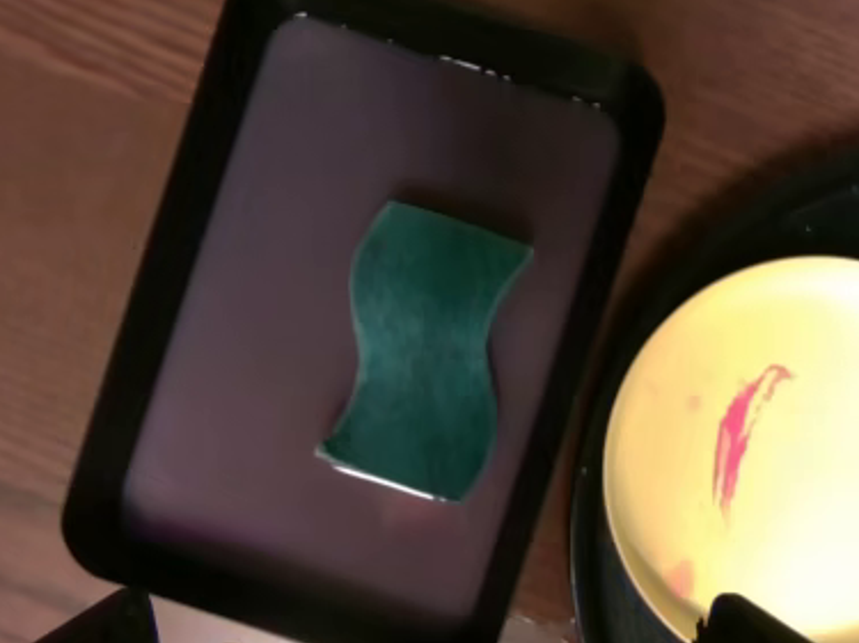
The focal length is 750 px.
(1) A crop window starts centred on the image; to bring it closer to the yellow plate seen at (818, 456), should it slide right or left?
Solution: Right.
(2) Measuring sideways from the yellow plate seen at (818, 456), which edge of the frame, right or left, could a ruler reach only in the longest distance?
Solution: Left.
